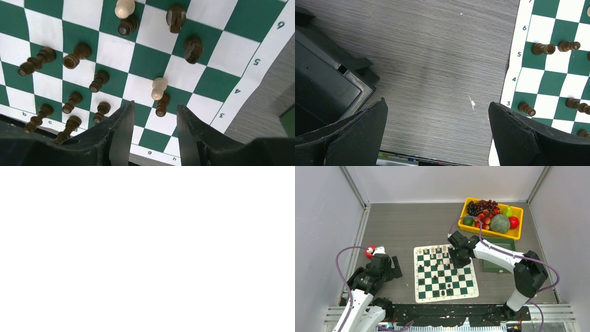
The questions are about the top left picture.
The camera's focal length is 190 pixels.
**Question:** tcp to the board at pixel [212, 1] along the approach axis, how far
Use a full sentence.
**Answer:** Along the tool axis, the board at pixel [212, 1] sits beyond the tool tip by 7.5 cm.

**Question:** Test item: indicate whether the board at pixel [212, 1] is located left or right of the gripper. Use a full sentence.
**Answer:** Measured against the claw, the board at pixel [212, 1] lies right.

